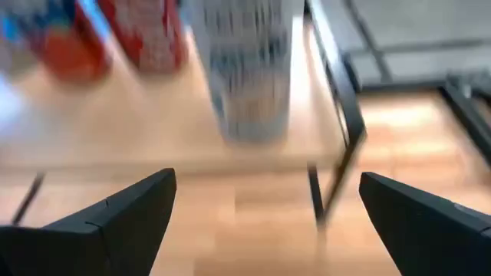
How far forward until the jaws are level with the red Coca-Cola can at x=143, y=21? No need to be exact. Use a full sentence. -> The approach-axis offset between the TCP and the red Coca-Cola can at x=143, y=21 is 13 centimeters.
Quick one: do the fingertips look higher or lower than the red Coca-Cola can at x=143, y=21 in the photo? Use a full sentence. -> The fingertips are lower in the photo.
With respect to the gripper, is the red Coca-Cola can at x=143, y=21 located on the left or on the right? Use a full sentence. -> In this image, the red Coca-Cola can at x=143, y=21 sits on the gripper's left.
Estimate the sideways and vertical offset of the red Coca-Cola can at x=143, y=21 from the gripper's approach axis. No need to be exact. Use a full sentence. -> Move the gripper 10 centimeters to the left and 7 centimeters up.
